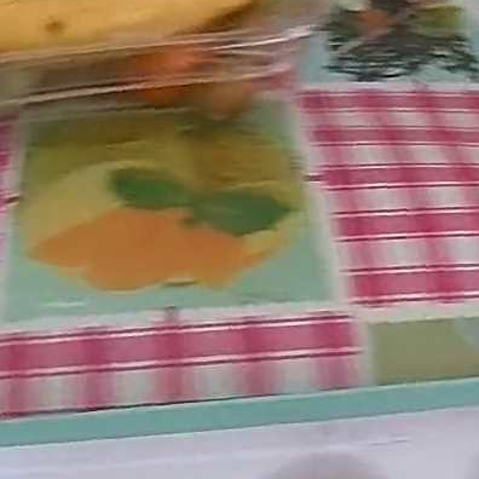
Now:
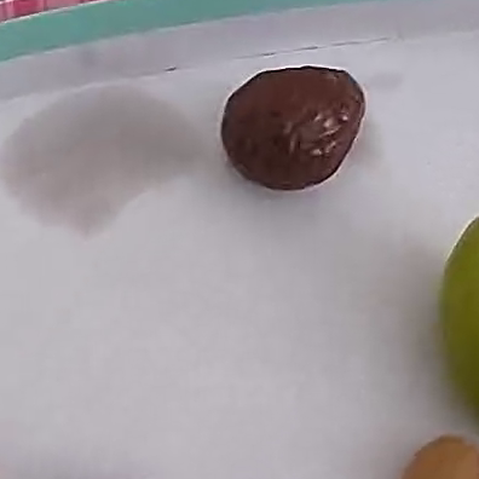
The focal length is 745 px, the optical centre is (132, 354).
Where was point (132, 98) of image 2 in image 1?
[362, 474]
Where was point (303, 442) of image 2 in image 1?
out of view
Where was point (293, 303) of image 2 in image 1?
out of view
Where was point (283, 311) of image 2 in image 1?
out of view
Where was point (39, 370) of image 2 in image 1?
out of view
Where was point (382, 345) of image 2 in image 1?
out of view
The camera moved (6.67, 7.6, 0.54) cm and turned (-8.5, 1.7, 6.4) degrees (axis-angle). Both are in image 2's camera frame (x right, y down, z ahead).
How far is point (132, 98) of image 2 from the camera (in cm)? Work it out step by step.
In image 1: (362, 474)
Lens distortion: too large to triangulate
Depth by eye ≈ 22.2 cm
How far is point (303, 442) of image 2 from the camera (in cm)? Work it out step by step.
In image 1: out of view, so can't triangulate
Depth by eye ≈ 18.2 cm
